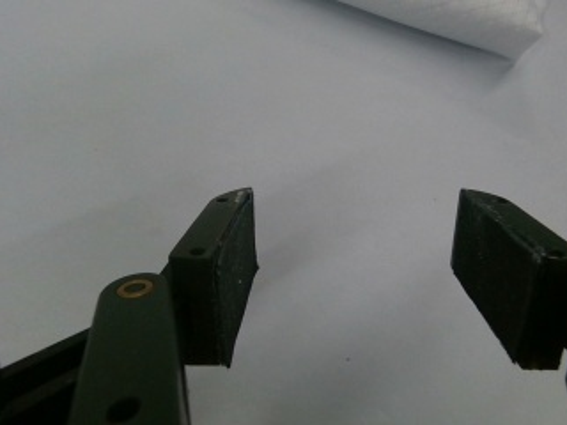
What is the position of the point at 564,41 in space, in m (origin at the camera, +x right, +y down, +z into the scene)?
(0.165, -0.101, 0.211)

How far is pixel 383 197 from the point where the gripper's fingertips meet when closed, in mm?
53

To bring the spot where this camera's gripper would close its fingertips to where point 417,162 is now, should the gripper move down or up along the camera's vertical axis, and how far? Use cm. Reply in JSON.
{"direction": "up", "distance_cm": 2.4}

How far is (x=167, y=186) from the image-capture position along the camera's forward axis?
145 millimetres

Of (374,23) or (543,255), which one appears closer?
(543,255)

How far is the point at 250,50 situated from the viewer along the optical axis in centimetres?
17.2

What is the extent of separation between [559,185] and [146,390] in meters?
0.20

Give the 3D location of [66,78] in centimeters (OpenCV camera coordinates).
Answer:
(-8.2, -5.1, 15.4)

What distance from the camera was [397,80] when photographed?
7.07 inches

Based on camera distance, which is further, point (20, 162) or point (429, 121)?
point (429, 121)

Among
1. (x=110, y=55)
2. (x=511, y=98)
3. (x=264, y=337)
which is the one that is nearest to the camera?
(x=264, y=337)

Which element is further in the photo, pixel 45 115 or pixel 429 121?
pixel 429 121

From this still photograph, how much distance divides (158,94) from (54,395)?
0.398 ft

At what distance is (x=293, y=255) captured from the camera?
0.470 ft

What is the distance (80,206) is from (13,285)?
1.22 inches

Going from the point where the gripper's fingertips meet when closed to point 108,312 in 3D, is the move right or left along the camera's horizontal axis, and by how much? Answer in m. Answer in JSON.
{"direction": "left", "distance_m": 0.049}

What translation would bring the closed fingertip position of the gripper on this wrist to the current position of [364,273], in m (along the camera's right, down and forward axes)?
(0.011, 0.021, 0.034)

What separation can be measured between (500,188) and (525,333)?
0.390 ft

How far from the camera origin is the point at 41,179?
0.14 m

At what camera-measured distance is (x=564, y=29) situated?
0.703 ft

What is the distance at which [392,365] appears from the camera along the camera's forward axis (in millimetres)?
135

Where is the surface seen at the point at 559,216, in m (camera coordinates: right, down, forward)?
(0.129, 0.002, 0.168)

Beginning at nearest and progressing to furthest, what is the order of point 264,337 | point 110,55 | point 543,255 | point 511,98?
point 543,255 → point 264,337 → point 110,55 → point 511,98

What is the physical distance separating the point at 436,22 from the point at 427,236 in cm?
11.1

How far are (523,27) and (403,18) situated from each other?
0.06 metres

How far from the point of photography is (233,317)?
0.08 metres

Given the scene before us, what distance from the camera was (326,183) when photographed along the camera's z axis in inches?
6.12
